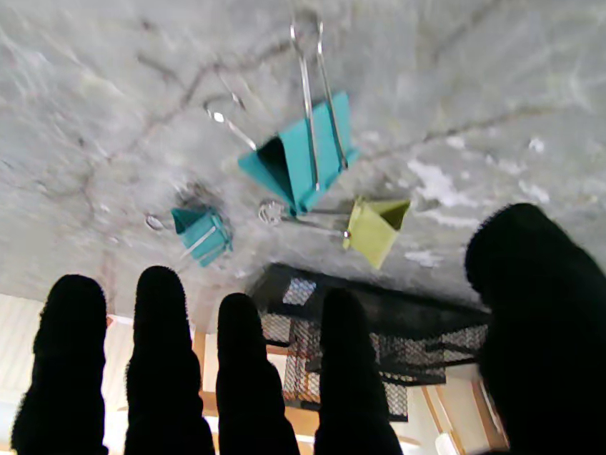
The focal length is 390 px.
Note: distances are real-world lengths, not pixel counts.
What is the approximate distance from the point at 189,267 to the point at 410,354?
0.221 meters

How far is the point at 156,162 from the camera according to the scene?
201 mm

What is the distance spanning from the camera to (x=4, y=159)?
0.207 meters

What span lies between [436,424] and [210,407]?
0.349 m

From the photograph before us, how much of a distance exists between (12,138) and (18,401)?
393 mm

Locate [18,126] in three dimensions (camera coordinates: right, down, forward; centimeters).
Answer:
(-14.1, -5.0, 18.3)

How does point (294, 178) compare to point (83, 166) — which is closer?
point (294, 178)

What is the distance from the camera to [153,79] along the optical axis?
152 mm

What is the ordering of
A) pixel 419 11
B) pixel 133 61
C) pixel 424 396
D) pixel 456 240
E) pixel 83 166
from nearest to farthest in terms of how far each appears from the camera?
pixel 419 11 < pixel 133 61 < pixel 83 166 < pixel 456 240 < pixel 424 396

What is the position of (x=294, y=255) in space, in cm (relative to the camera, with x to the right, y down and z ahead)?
(-0.7, 2.1, 29.0)

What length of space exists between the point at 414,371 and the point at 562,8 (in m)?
0.314

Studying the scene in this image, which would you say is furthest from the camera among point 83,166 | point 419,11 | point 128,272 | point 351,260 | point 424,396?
point 424,396

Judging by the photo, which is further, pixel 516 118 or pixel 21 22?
pixel 516 118

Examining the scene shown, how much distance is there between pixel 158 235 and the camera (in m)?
0.279

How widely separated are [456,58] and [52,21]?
0.464 feet

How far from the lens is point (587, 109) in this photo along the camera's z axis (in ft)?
0.508

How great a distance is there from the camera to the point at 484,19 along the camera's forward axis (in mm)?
126

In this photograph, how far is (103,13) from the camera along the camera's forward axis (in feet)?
0.422

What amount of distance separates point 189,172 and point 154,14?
8.9 cm

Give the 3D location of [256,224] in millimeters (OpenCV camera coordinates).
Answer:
(-31, -1, 254)

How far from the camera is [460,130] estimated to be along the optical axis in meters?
0.168

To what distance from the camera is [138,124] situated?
0.177 m

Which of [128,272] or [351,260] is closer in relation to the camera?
[351,260]
